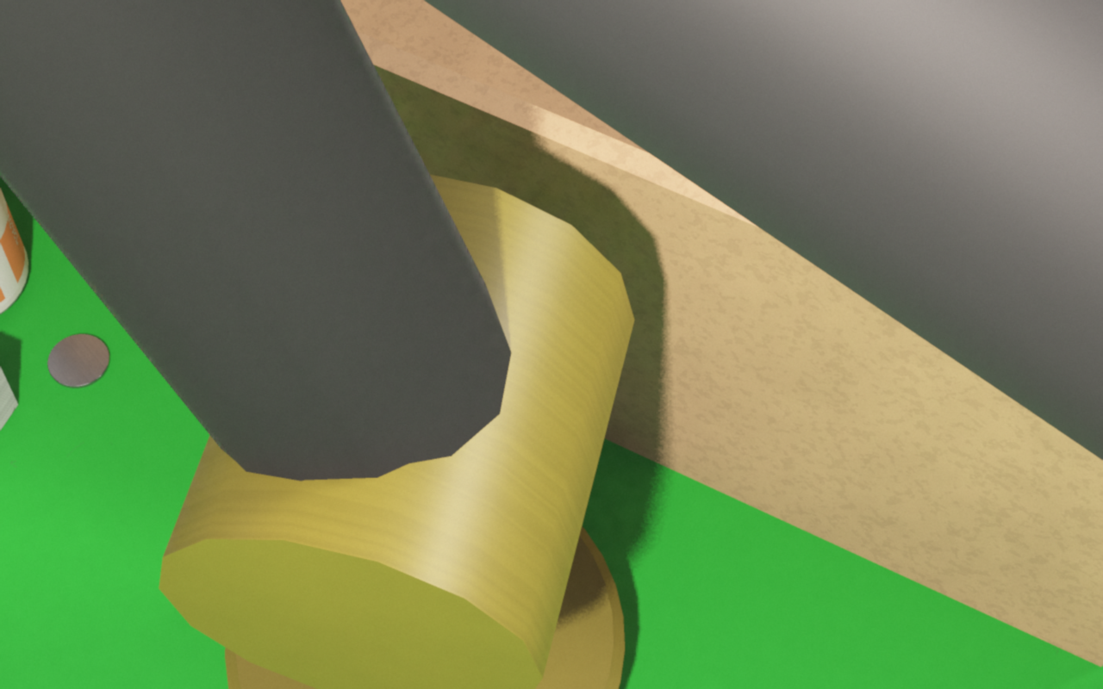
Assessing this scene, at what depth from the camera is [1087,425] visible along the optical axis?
0.219 meters

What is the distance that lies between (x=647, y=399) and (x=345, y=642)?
20.5 cm

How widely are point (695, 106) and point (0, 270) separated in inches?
21.19

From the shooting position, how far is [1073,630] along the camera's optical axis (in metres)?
0.637

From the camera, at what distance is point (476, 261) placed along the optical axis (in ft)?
1.540

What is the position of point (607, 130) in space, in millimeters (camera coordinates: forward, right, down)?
(764, 24, -91)

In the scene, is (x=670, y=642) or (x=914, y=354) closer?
(x=914, y=354)

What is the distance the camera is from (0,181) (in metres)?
0.747

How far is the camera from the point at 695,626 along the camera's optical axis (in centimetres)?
65.2

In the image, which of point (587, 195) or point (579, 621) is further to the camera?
point (579, 621)

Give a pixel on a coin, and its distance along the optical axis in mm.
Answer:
(78, 361), 701 mm

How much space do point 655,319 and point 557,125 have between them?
0.277 feet

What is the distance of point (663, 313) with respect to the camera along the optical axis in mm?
599

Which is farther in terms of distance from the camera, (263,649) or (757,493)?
(757,493)

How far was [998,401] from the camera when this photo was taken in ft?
1.799

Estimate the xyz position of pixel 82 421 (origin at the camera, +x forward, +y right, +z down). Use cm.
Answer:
(68.9, -18.0, 3.0)

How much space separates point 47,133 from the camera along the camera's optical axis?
0.334m

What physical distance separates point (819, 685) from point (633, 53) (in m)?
0.472
